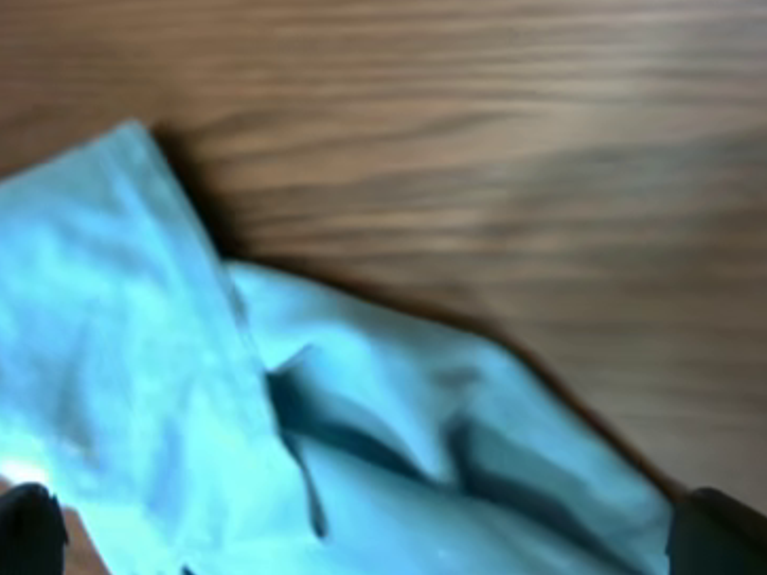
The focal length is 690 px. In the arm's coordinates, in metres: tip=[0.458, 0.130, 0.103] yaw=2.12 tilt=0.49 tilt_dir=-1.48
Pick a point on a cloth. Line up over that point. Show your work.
Cloth: pixel (344, 493)
Spot straight below the gripper: (536, 318)
Gap right in the image ≈ -0.050 m
Gap up in the image ≈ -0.055 m
Image right, in the arm's axes = (cos(yaw), sin(yaw)) = (cos(2.12), sin(2.12)) = (-0.522, 0.853)
Image up, in the arm's axes = (-sin(yaw), cos(yaw)) = (-0.853, -0.522)
Move = gap right * image right + gap up * image up = -0.050 * (-0.522, 0.853) + (-0.055) * (-0.853, -0.522) = (0.073, -0.014) m
New position = tip + move = (0.458, 0.130) + (0.073, -0.014) = (0.531, 0.116) m
Length of the move = sqrt(0.073^2 + (-0.014)^2) = 0.074 m
Already lined up (within 0.02 m)? 0.074 >= 0.02, so no
